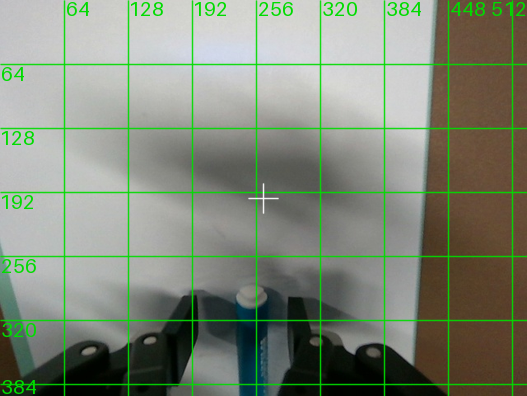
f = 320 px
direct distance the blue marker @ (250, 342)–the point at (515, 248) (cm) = 13.5
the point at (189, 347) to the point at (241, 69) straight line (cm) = 12.6
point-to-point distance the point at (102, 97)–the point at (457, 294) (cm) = 19.5
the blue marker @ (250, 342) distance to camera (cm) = 15.3
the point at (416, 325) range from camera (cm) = 16.3
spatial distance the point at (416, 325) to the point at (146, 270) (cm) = 14.2
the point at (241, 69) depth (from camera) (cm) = 13.6
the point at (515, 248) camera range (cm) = 15.2
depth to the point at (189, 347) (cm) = 14.5
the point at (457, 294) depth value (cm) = 15.9
